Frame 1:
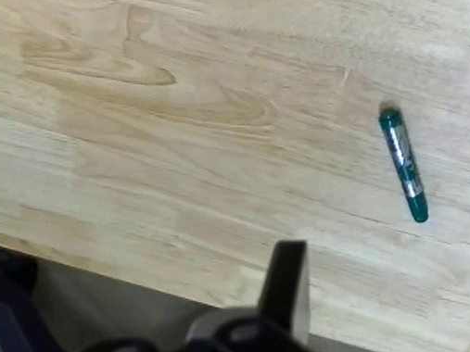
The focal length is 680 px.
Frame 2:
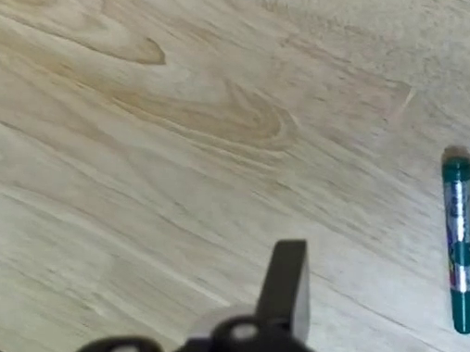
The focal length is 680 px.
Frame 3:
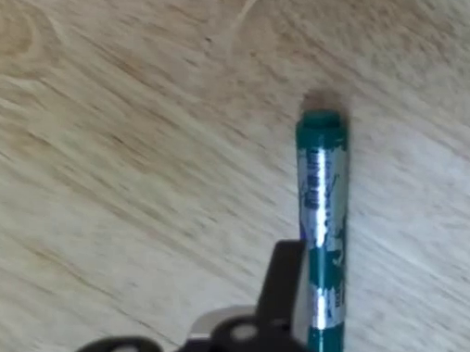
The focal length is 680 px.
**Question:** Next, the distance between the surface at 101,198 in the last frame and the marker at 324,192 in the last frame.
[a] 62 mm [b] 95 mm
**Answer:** b

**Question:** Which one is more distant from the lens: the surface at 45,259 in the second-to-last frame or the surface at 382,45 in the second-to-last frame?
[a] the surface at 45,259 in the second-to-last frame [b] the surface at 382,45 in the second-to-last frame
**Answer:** a

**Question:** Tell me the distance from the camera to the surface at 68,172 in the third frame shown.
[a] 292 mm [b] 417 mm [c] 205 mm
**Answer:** a

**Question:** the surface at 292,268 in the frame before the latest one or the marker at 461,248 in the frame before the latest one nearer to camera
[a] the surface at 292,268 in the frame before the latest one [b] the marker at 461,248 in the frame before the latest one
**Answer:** a

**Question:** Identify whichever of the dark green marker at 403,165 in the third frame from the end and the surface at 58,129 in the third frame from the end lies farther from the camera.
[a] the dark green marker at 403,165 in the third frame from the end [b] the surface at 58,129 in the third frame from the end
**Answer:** b

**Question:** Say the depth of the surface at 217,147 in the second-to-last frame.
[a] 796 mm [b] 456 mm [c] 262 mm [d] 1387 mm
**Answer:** b

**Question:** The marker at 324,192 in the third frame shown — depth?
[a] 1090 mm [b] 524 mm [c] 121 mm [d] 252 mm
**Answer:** d

